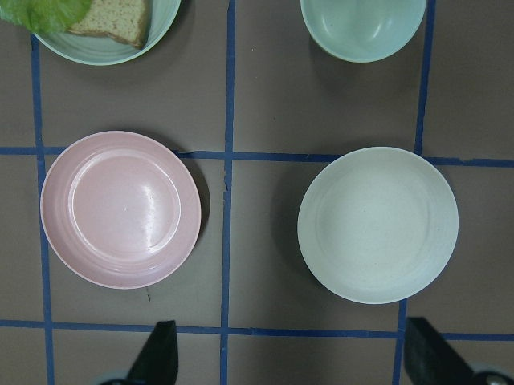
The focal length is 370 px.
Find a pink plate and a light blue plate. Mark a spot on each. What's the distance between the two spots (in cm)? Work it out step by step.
Pink plate: at (120, 200), depth ≈ 49.1 cm
Light blue plate: at (359, 31), depth ≈ 45.5 cm
Difference in the image plane ≈ 37.0 cm
Depth difference = 49.1 - 45.5 = 3.6 cm
Straight-line distance = √(difference in the image plane² + depth difference²) = √(37.0² + 3.6²) = 37.2 cm
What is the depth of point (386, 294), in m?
0.488
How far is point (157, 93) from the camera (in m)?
0.473
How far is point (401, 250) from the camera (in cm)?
49.3
